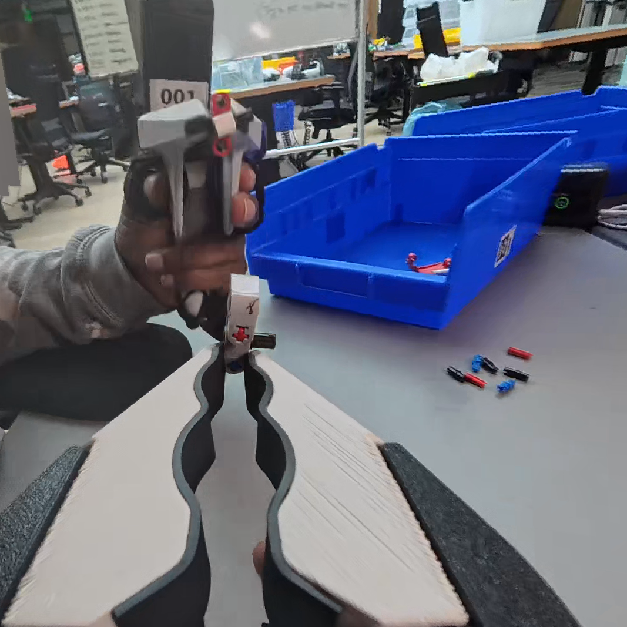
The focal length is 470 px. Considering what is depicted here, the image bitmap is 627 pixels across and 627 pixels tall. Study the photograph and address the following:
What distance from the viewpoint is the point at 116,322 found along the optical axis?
1.257 feet

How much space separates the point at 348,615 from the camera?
0.196ft

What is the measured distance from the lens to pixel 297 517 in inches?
2.93

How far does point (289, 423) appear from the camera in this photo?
3.91 inches

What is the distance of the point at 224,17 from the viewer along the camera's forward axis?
233.0 cm

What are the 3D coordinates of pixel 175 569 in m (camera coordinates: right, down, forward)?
(-0.020, 0.038, 0.062)

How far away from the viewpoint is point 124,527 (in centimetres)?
6.8

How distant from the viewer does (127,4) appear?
219.2 cm

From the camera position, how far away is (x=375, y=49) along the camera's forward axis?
5.630 metres

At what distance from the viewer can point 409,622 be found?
60 mm

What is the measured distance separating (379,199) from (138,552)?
2.114 feet

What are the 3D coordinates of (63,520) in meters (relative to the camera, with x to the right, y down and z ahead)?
(-0.041, 0.034, 0.068)

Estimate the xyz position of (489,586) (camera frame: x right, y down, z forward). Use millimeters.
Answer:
(25, 40, 67)

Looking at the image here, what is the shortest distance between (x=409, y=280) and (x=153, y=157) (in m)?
0.216
